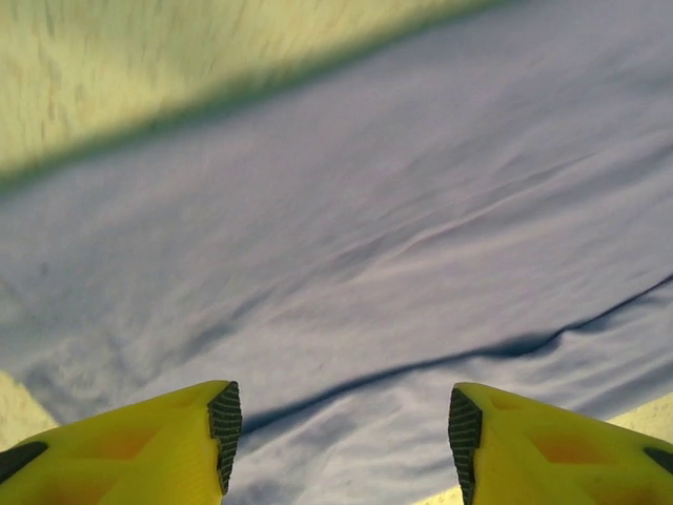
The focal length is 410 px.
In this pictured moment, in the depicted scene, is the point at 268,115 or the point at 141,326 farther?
the point at 141,326

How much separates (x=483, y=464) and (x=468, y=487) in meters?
0.012

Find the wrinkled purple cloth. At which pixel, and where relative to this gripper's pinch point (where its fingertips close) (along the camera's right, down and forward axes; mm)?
[368,242], offset (14, -39, 97)

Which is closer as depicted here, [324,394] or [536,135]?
[536,135]

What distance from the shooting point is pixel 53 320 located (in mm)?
168

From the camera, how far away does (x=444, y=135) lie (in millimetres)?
176

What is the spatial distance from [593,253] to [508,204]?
2.88 inches

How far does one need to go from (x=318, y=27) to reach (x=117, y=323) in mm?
145

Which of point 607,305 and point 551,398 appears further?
point 551,398

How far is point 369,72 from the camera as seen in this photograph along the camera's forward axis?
156 millimetres

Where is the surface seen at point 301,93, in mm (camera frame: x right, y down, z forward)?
(-13, -60, 153)

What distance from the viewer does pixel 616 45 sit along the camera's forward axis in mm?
178

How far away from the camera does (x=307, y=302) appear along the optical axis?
0.196 metres

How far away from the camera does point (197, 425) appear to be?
7.0 cm

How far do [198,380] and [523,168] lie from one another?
188mm

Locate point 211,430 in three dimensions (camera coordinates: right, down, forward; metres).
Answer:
(-0.023, 0.033, 0.076)

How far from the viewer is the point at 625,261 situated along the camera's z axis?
242mm

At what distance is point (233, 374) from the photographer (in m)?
0.204
